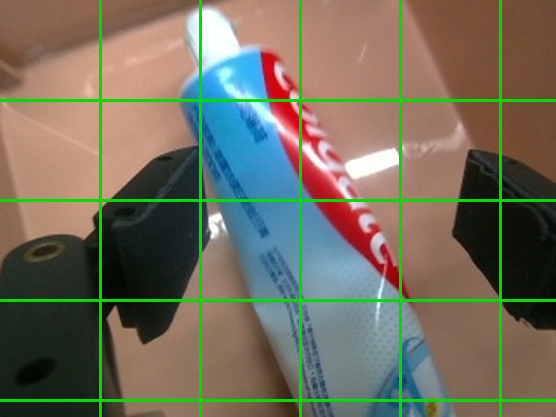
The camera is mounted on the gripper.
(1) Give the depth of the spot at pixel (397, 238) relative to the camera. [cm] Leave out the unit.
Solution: 14.0
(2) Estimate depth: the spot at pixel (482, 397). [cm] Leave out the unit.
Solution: 13.0
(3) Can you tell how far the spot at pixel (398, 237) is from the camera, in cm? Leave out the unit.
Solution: 14.0
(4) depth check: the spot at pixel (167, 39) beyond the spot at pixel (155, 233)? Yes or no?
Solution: Yes
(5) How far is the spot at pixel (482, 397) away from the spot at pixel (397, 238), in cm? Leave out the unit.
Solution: 6.4
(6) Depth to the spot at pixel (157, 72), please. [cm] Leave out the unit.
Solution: 15.6
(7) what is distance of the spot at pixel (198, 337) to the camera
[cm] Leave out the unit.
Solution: 13.9
